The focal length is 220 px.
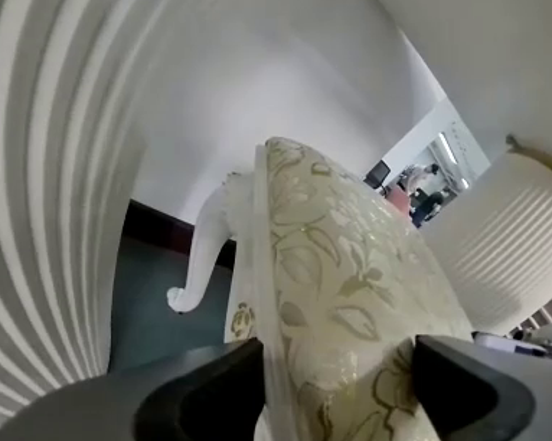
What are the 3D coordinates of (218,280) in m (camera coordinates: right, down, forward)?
(-0.171, 0.171, 0.637)

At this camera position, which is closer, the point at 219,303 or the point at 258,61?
the point at 258,61

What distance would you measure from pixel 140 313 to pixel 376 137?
0.704 meters

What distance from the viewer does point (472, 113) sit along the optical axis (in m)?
0.297

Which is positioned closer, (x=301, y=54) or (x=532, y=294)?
(x=532, y=294)

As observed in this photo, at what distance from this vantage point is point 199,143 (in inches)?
19.28

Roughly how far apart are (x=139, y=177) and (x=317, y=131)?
44.7 centimetres

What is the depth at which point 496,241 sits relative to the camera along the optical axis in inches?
8.70

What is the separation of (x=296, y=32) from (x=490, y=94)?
14.63 inches

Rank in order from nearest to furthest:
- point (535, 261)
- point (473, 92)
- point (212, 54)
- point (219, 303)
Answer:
point (535, 261) < point (473, 92) < point (212, 54) < point (219, 303)

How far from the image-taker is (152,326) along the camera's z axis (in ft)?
1.435

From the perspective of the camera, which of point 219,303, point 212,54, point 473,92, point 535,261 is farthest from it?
point 219,303

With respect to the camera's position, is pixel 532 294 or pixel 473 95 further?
pixel 473 95

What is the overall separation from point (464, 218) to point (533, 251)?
0.135 m

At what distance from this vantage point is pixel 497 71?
165mm

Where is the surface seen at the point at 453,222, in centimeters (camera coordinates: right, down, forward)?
(28.8, 0.1, 28.0)

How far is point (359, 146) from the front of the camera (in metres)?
0.527

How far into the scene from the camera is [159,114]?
0.438 meters

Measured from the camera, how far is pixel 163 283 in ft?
1.743

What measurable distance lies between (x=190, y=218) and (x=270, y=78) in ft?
1.344

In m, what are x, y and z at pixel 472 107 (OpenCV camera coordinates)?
(0.361, -0.233, 0.284)

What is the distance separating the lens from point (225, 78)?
408 millimetres

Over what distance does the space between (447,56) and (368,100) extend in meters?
0.212
